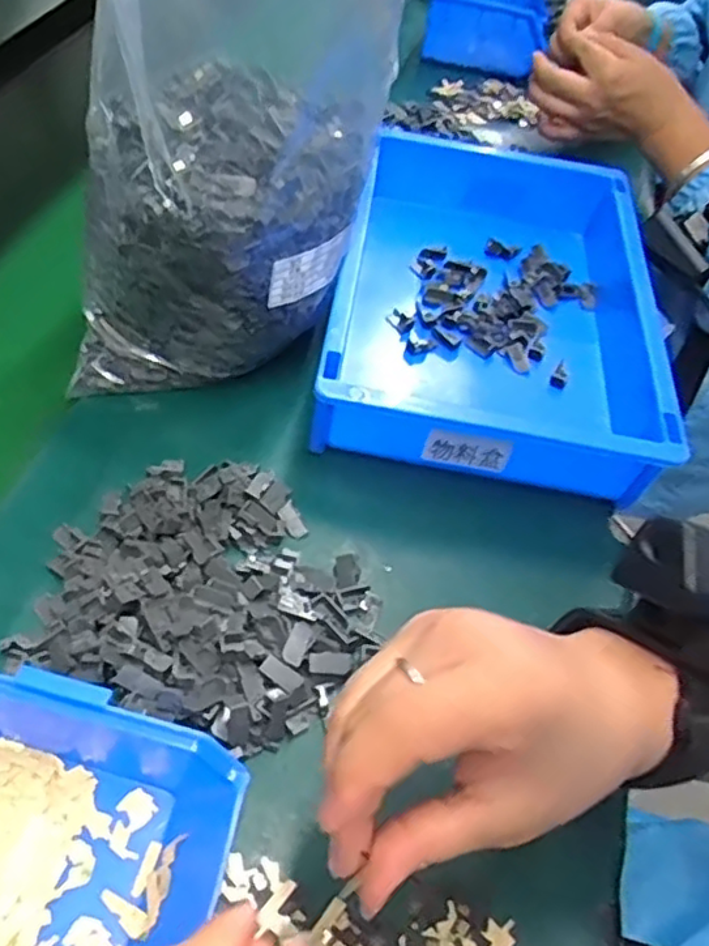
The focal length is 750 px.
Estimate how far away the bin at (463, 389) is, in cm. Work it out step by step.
Endpoints: (313, 386), (687, 451)
Actual span ≈ 27.0 cm
Span in the image = √((687 − 313)² + (451 − 386)²) = 380 px
Distance from the camera = focal length × actual span ÷ span in the image = 750 × 27.0 ÷ 380 = 53.3 cm
